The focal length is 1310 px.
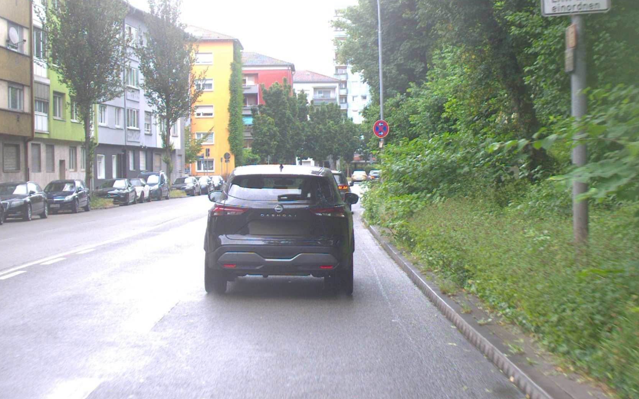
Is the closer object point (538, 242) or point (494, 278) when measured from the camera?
point (538, 242)

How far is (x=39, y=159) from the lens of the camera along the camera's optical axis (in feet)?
219

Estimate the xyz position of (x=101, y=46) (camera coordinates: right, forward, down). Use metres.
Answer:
(-10.59, 63.61, -7.36)

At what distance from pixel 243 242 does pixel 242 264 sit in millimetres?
247

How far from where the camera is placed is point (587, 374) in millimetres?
8895

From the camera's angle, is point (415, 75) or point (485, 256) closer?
point (485, 256)

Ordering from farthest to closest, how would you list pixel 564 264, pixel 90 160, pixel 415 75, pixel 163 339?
pixel 90 160 → pixel 415 75 → pixel 163 339 → pixel 564 264

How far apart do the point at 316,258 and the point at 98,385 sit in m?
5.47

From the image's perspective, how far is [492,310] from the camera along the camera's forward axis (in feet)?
44.6

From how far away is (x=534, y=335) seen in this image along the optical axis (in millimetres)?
11187

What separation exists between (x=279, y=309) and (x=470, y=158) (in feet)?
34.3

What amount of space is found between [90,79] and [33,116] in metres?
3.70

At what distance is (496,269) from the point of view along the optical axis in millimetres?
14398

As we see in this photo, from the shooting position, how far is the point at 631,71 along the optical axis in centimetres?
1962

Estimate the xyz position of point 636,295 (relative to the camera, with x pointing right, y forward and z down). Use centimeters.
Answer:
(222, 923, 67)

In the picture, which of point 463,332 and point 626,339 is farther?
point 463,332

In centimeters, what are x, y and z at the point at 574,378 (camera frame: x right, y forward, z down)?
(177, 913, 123)

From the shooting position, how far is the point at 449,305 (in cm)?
1500

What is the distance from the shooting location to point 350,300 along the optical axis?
49.5 ft

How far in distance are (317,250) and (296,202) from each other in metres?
0.58

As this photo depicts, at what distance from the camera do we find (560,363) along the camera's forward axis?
32.5 ft

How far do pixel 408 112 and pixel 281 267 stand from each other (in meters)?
38.7

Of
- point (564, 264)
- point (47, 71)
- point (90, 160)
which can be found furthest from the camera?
point (90, 160)
